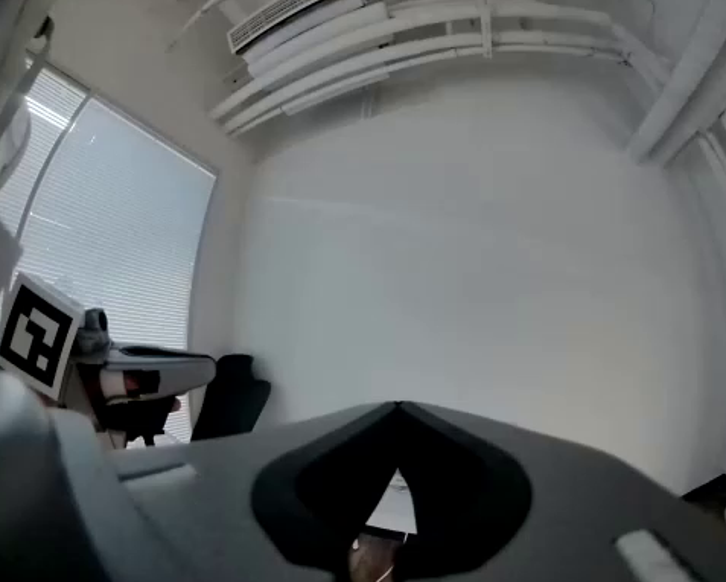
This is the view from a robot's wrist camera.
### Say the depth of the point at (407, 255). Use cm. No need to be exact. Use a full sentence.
The image puts the point at (407, 255) at a depth of 107 centimeters.

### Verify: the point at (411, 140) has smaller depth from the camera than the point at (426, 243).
No

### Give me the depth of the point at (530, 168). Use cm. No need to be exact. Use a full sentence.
Along the camera's viewing axis, the point at (530, 168) is 88 centimeters out.

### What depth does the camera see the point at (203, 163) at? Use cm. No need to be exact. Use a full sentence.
The point at (203, 163) sits 145 centimeters from the camera.

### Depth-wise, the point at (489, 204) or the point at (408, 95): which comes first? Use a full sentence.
Depth-wise, of the point at (489, 204) and the point at (408, 95), the nearer is the point at (489, 204).

